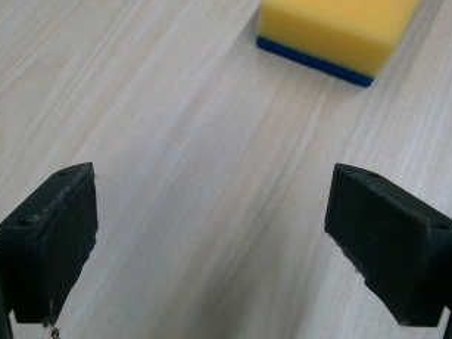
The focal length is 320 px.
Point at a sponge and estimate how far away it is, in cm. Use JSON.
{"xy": [343, 22], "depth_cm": 15.1}
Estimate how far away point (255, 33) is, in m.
0.20
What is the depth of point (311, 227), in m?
0.15
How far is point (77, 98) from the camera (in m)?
0.20
